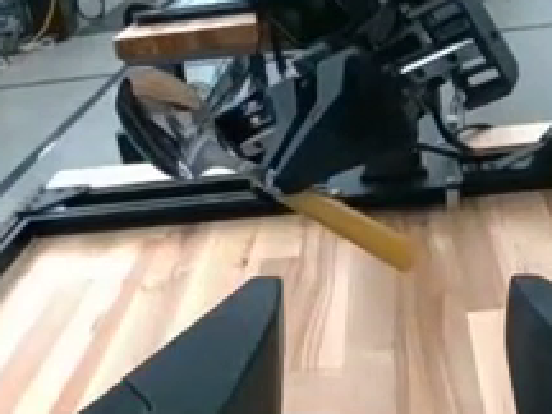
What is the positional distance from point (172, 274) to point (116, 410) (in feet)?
2.185

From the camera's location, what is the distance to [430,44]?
412 millimetres

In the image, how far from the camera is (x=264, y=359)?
0.085 m

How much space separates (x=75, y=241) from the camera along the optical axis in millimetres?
834

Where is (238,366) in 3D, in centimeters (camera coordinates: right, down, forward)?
(-0.3, 1.5, 7.8)

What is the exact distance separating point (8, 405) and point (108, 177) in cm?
39.9

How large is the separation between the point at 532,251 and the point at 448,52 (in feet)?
1.045

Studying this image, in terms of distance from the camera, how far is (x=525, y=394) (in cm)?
9.8

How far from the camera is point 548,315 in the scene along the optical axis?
0.299 feet

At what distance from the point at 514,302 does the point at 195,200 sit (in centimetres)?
74.3

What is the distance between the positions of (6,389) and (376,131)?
1.142 ft

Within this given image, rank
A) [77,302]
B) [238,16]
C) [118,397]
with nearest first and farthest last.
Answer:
1. [118,397]
2. [77,302]
3. [238,16]

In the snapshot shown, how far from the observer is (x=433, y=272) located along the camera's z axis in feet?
2.179

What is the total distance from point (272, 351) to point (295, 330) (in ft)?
1.758

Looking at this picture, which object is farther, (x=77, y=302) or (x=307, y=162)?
(x=77, y=302)

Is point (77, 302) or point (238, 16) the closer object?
point (77, 302)

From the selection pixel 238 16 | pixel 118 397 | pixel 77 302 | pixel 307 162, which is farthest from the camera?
pixel 238 16

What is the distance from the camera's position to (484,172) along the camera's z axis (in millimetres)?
783

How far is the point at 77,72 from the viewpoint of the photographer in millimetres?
5167

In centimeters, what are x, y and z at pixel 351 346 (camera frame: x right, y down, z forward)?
(5.4, 9.8, 58.6)

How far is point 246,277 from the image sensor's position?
710 mm

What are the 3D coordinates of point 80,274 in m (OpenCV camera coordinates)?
(-0.174, 0.060, 0.759)

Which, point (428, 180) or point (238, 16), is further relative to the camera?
point (238, 16)
